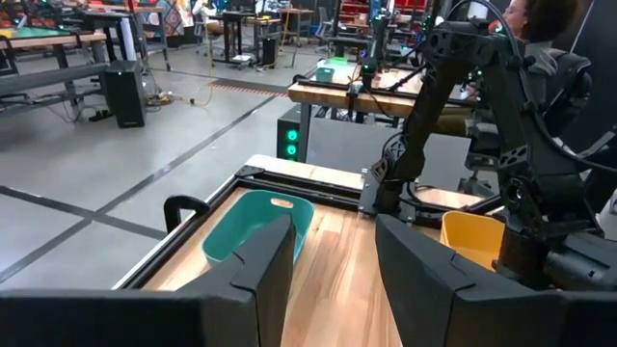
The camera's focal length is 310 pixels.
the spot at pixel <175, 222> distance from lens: 0.67 m.
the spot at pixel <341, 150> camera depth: 1.69 m.
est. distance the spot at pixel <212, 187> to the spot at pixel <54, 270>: 1.08 m.
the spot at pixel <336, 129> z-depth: 1.66 m.
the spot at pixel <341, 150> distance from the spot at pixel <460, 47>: 1.25 m.
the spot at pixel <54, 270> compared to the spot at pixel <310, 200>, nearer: The spot at pixel <310, 200>.
